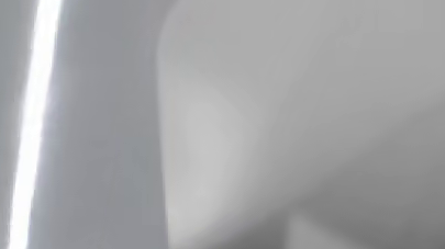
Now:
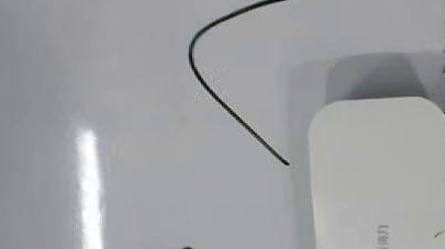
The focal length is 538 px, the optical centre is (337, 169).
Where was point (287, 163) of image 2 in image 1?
out of view
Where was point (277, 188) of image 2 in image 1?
out of view
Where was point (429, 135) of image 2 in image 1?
out of view
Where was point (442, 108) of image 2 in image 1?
out of view
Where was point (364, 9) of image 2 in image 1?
out of view
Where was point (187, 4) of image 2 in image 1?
out of view
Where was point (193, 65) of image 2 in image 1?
out of view
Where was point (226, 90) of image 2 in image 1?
out of view
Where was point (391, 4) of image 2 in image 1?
out of view
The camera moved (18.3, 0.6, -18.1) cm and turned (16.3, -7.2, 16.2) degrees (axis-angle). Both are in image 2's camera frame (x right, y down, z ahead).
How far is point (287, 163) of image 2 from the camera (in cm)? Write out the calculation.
Match in image 1: out of view, so can't triangulate
Depth ≈ 27.3 cm
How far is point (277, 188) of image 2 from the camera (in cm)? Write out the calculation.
Match in image 1: out of view, so can't triangulate
Depth ≈ 27.6 cm
